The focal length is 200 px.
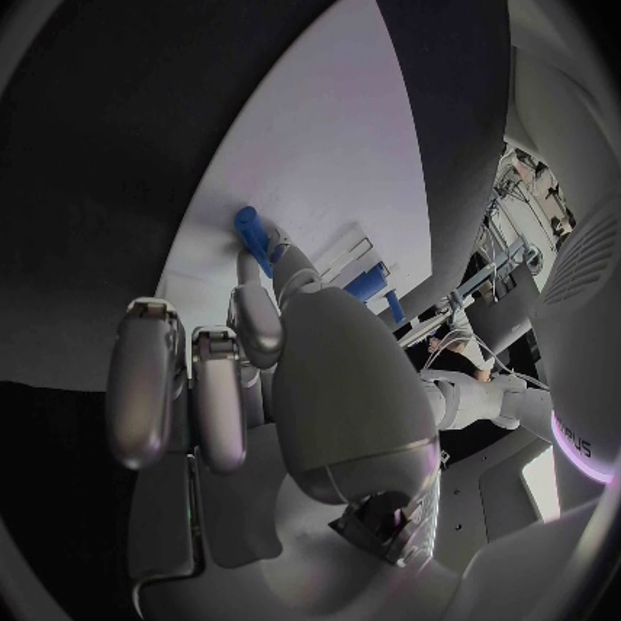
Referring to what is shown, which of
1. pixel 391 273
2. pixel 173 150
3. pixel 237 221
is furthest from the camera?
pixel 391 273

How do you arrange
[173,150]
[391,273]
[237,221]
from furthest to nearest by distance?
1. [391,273]
2. [237,221]
3. [173,150]

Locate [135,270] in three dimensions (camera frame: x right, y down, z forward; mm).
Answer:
(-121, -22, 101)

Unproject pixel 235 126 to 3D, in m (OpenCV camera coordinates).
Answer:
(-0.032, -0.065, 0.068)

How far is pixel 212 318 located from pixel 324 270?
0.110 m

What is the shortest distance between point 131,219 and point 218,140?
6.3cm

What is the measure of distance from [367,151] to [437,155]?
0.077m

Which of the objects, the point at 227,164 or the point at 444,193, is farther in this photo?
the point at 444,193

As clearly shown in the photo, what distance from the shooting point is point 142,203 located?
0.246 ft

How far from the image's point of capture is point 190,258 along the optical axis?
112 millimetres

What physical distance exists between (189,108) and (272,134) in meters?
0.040

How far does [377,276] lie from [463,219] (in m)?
0.189

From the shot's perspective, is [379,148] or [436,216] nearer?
[379,148]

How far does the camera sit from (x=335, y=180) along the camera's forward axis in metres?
0.112

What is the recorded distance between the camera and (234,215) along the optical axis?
10.3cm

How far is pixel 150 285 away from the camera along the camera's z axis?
11.5 centimetres

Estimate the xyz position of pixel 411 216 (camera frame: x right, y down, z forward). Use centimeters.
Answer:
(10.1, -7.3, 17.2)

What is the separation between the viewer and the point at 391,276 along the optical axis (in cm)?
25.2

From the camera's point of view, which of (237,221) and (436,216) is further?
(436,216)

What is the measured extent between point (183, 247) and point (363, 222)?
0.135m

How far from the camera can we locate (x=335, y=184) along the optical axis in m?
0.115

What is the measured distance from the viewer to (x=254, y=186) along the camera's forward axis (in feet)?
0.311

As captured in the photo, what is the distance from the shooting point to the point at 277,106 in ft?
0.223
